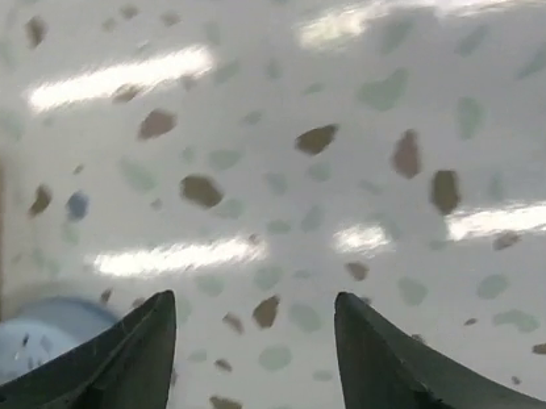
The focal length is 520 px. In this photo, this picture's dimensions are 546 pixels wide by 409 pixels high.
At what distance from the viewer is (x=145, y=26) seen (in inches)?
9.29

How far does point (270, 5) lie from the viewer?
0.222 meters

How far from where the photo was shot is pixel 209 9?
0.228 meters

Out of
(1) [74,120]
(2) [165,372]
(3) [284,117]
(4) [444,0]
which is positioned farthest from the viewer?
(1) [74,120]

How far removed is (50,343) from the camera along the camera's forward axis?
26.3 cm

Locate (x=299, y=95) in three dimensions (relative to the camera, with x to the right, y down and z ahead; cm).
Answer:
(1.1, -4.7, 23.0)

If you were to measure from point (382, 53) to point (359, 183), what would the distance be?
0.056m

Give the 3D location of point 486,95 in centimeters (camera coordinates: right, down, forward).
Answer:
(8.6, -4.4, 21.4)

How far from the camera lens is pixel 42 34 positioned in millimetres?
247

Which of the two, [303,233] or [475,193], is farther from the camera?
[303,233]

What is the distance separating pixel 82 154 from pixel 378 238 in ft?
0.499

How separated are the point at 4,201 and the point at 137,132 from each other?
0.093 meters

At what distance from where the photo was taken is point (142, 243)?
26.9 cm

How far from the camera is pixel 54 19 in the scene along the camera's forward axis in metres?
0.244

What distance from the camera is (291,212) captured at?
246mm

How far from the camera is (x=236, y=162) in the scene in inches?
9.63

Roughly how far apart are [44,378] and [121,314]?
0.210 metres

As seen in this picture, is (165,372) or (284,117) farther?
(284,117)

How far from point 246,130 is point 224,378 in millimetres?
138

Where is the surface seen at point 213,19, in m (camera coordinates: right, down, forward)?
(-0.026, -0.080, 0.229)

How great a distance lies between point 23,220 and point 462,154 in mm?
227

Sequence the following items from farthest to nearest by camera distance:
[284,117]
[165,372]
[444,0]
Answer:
[284,117] → [444,0] → [165,372]
